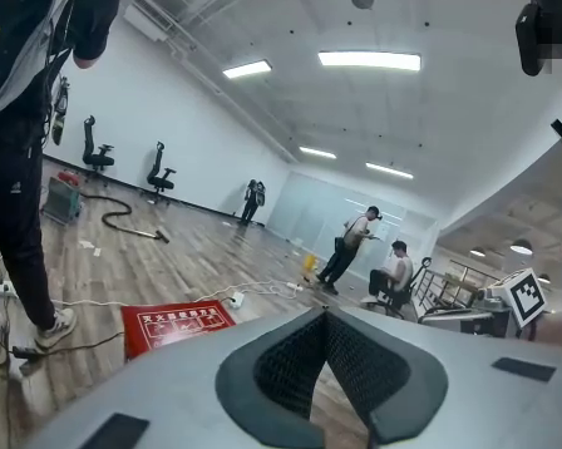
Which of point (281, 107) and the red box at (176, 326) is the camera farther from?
point (281, 107)
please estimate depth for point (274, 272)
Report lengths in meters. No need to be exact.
3.0
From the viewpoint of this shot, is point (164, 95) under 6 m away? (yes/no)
Yes.
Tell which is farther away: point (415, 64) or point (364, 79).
point (364, 79)
